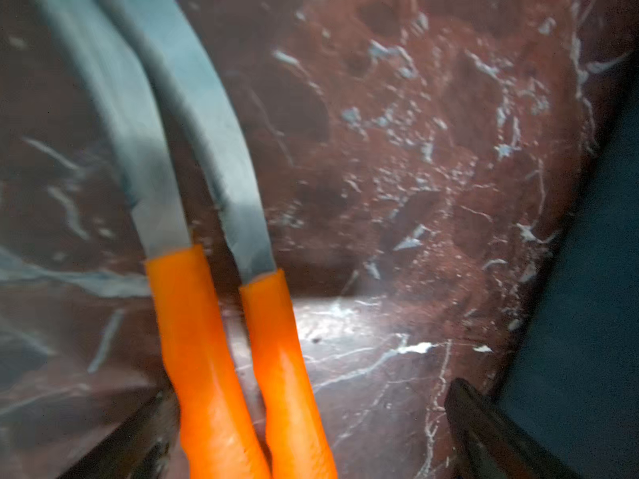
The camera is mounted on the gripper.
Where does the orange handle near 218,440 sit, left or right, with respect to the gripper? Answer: Left.
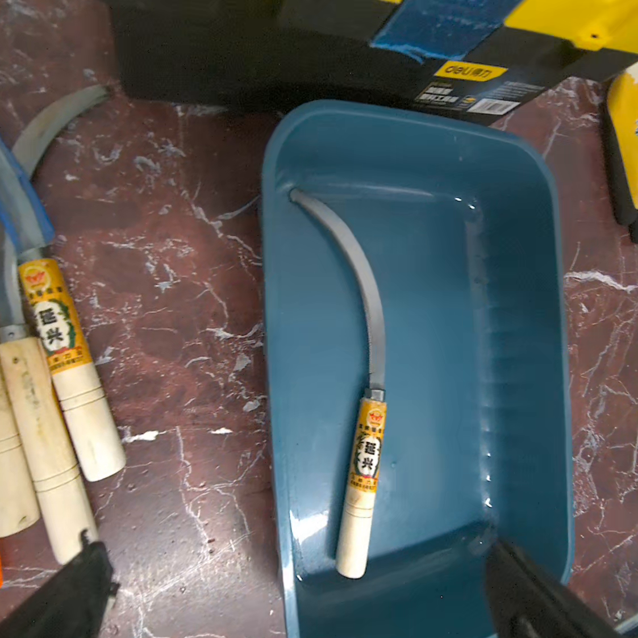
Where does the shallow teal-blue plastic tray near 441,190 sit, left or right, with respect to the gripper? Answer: Right.
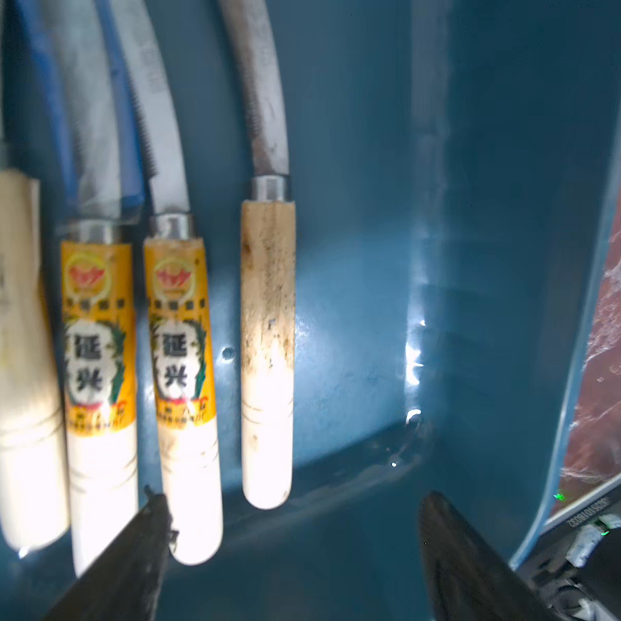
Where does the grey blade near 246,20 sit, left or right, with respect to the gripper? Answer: Left.
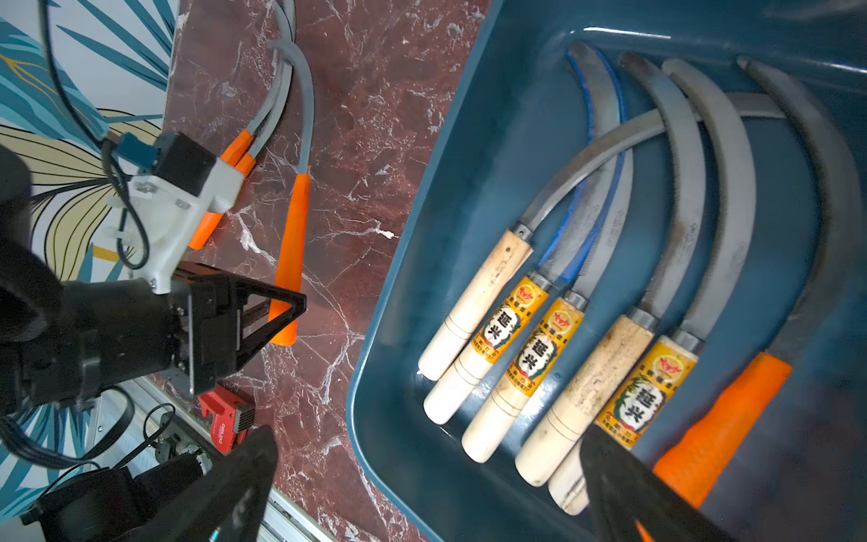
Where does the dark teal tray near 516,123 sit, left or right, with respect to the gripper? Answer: Right.
